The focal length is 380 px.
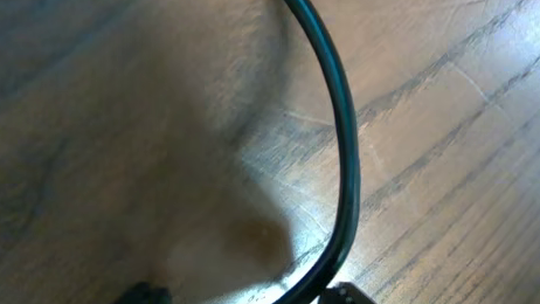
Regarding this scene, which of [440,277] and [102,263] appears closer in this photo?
[102,263]

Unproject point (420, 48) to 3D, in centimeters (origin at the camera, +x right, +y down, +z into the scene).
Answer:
(4.2, -2.9, 11.1)

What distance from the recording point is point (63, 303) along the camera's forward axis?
8.4cm

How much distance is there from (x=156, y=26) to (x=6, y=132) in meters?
0.039

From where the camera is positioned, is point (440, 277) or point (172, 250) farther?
point (440, 277)

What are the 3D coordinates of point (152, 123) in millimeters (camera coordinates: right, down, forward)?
(-27, -7, 86)

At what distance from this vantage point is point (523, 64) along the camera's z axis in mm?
127

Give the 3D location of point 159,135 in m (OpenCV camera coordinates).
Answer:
(-0.026, -0.004, 0.087)

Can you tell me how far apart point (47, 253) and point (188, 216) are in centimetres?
3.3

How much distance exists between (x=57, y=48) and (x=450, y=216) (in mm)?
121

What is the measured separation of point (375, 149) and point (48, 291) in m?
0.092

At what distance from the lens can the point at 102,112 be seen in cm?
8.2

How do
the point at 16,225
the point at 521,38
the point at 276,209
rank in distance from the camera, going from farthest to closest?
the point at 521,38
the point at 276,209
the point at 16,225

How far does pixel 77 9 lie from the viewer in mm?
78

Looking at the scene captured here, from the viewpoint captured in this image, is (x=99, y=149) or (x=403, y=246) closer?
(x=99, y=149)

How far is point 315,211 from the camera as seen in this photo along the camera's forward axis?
0.106 metres

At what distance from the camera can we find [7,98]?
75mm

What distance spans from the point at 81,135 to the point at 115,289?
0.038 meters

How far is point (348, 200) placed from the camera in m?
0.103

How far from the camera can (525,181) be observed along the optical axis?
13.5 centimetres

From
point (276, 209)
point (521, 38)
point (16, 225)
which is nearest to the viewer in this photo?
point (16, 225)

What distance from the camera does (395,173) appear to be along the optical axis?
11.4 centimetres

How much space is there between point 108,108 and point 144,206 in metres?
0.024
